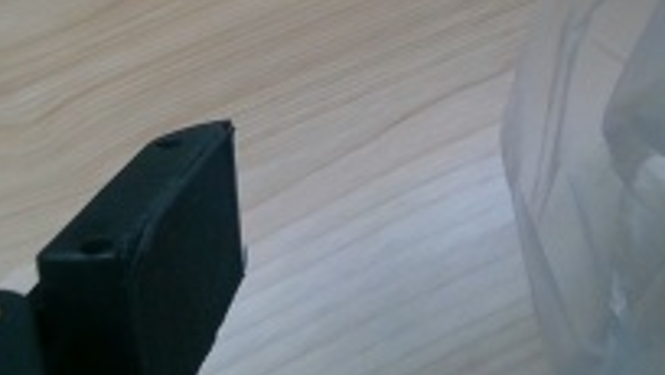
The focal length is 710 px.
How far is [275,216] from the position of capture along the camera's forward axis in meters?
0.20

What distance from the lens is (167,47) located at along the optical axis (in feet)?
0.76

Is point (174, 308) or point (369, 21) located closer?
point (174, 308)

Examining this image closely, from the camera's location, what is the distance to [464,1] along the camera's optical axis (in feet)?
0.75

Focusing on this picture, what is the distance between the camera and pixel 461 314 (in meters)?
0.18

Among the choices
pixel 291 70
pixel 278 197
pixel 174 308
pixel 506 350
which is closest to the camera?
pixel 174 308

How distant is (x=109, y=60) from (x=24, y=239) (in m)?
0.06

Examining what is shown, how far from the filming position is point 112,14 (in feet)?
0.79

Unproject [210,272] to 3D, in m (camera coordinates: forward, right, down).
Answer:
(0.093, -0.015, 0.011)

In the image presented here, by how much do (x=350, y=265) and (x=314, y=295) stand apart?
1.2cm

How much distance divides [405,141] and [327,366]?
67 mm

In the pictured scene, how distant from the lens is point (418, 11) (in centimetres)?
22.9

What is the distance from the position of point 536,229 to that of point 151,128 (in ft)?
0.38

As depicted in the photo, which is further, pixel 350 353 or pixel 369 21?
pixel 369 21

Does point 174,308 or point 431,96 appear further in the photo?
point 431,96

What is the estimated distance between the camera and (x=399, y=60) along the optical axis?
22.0cm

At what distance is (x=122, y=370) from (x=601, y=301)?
0.439ft

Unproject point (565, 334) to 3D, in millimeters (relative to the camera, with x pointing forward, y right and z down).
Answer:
(172, 57, 36)

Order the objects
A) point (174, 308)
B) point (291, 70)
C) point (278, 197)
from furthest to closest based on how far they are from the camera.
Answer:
point (291, 70), point (278, 197), point (174, 308)

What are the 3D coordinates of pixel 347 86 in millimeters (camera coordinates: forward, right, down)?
(217, 5, -31)

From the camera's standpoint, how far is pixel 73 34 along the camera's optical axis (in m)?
0.24

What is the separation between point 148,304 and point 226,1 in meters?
0.18

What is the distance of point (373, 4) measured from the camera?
0.23 meters
